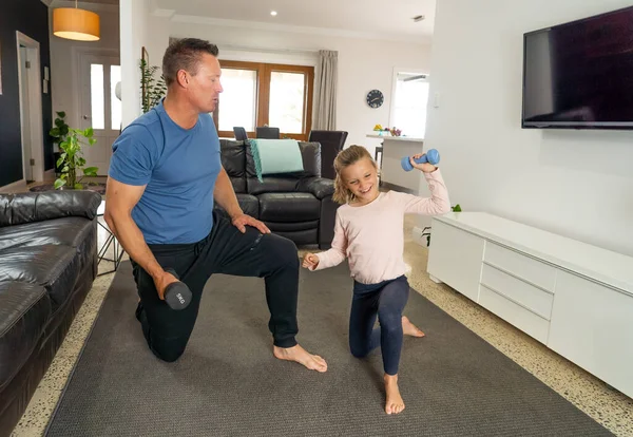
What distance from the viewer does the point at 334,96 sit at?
895 cm

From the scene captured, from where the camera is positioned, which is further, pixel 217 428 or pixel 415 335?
pixel 415 335

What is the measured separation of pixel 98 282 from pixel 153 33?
6.20 meters

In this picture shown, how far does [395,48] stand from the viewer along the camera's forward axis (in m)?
9.22

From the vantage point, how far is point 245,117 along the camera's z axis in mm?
9055

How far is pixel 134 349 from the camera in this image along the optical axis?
7.15 feet

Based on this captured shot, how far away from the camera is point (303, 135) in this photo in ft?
30.5

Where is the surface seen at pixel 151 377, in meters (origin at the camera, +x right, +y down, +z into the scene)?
(-0.66, 0.63, 1.96)

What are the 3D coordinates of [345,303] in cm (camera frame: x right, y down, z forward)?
(17, 49, 285)

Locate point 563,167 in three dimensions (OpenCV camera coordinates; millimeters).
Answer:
(1413, -292, 2801)

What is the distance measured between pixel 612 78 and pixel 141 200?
2209 millimetres

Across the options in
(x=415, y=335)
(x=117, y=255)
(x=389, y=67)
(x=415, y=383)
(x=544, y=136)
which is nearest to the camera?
(x=415, y=383)

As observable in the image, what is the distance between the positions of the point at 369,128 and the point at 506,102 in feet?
20.2

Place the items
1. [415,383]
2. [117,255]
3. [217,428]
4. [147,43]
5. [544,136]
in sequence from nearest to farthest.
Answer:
[217,428] → [415,383] → [544,136] → [117,255] → [147,43]

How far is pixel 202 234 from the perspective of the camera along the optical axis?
2.03 meters

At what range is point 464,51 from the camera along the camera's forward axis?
145 inches

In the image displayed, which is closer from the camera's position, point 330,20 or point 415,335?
point 415,335

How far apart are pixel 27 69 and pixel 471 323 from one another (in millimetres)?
7222

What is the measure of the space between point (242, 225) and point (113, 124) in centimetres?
720

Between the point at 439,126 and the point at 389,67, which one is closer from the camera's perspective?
the point at 439,126

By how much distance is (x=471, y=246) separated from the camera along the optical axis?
9.25 ft

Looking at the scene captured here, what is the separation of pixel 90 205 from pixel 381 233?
5.65 ft

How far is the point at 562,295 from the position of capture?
2.20m
